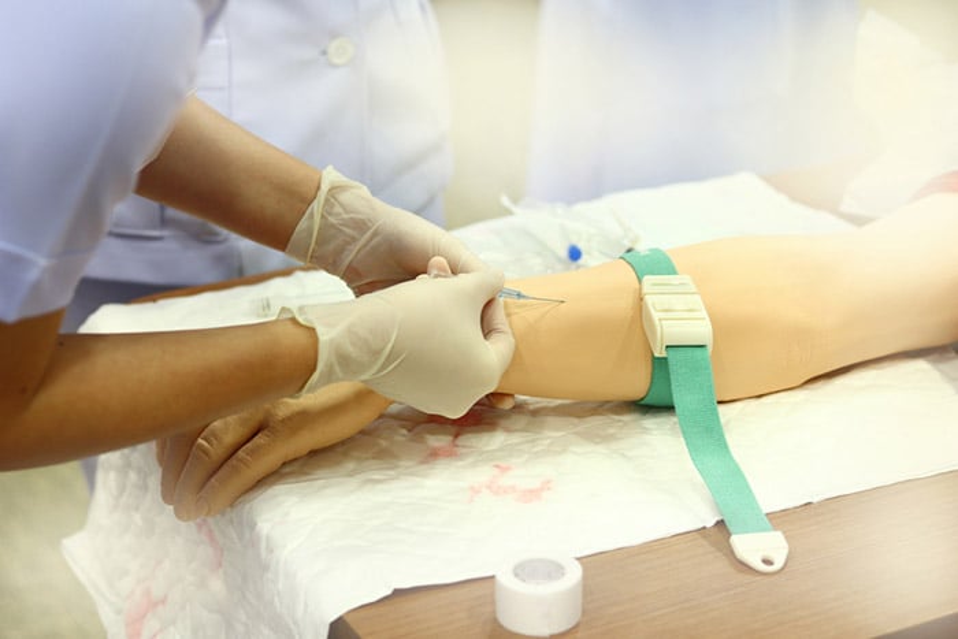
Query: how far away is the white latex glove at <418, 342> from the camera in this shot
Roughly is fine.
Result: 38 in
